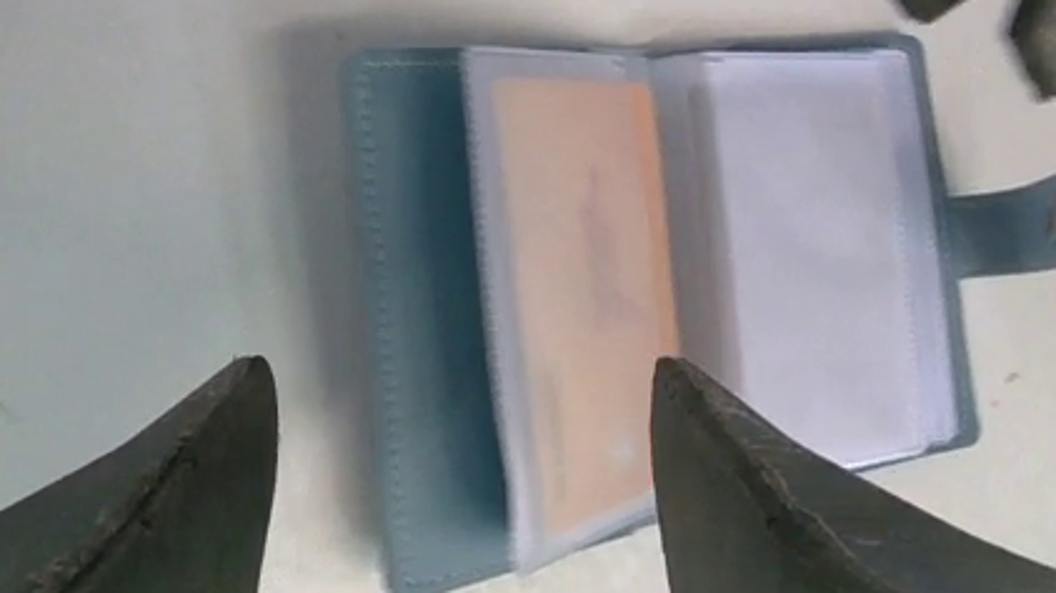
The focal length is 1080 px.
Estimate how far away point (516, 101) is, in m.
0.199
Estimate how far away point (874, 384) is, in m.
0.249
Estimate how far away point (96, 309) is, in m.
0.197
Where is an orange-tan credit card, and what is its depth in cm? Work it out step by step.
Pixel: (574, 128)
Opposite edges: (567, 80), (619, 510)
Apparent size = sqrt((619 - 567)^2 + (510 - 80)^2) = 433 px
Physical size: about 8.6 cm
Depth = focal length * physical size / apparent size = 1080 * 8.6 / 433 = 21.5 cm
